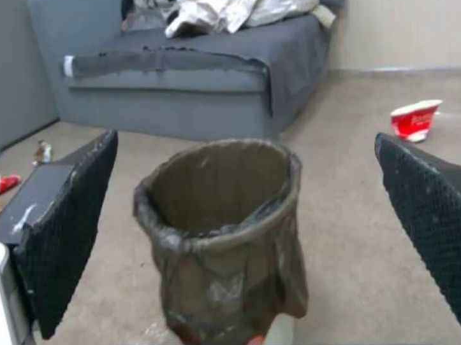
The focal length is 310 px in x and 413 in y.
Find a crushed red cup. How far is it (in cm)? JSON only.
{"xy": [414, 120], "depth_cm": 95.1}
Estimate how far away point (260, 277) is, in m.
0.411
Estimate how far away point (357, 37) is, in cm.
151.6
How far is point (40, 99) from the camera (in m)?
1.841
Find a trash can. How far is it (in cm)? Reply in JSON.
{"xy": [224, 240], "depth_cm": 37.4}
